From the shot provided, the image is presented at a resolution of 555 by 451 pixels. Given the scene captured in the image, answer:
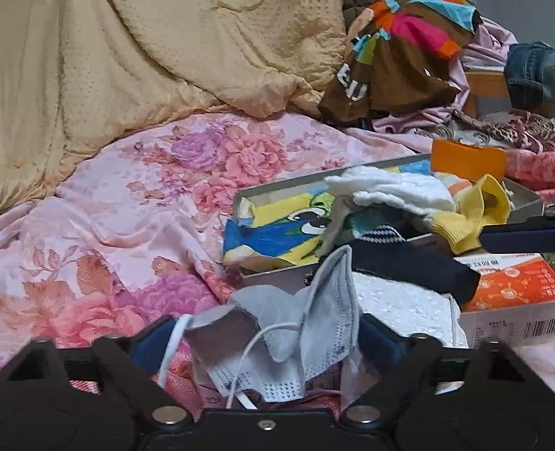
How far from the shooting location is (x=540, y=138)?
0.403 metres

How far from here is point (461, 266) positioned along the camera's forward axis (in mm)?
182

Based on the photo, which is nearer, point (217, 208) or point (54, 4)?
point (217, 208)

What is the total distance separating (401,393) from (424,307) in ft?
0.382

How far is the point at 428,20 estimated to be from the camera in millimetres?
612

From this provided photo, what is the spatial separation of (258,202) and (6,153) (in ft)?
2.277

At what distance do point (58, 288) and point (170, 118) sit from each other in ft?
1.880

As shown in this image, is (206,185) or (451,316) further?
(206,185)

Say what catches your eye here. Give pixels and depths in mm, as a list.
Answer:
- cartoon cloth (286,232): 418 mm
- tan quilt (131,46): 782 mm
- brown multicoloured garment (401,51): 629 mm
- shallow box (264,196): 506 mm
- pink floral bedspread (109,210): 489 mm
- yellow sock (471,218): 263 mm

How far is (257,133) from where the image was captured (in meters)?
0.715

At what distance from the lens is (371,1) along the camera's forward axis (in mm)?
763

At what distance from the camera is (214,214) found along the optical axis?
505mm

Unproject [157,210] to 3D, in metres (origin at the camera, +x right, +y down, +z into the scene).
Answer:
(-0.193, -0.025, 0.509)

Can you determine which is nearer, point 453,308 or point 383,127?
point 453,308

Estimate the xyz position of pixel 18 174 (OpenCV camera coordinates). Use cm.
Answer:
(-55.7, -11.9, 54.9)

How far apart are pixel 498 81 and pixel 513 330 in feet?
2.064

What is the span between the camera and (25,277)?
21.7 centimetres

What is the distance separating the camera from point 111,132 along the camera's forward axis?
64.7 centimetres
